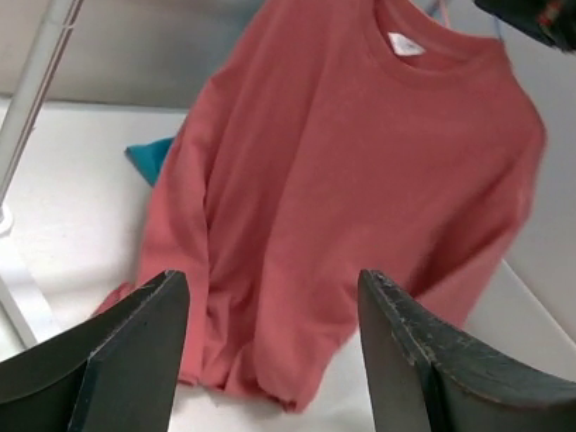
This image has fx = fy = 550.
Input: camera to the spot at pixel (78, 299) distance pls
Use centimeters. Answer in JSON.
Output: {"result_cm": 56.9}
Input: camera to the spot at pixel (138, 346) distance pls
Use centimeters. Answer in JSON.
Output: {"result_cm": 10.3}
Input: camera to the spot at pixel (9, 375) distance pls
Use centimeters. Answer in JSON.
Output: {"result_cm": 7.9}
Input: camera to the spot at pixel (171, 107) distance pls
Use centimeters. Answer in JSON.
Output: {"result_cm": 96.5}
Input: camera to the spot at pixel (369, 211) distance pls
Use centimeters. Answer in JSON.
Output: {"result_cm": 57.7}
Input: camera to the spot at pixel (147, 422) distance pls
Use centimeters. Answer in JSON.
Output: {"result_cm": 10.9}
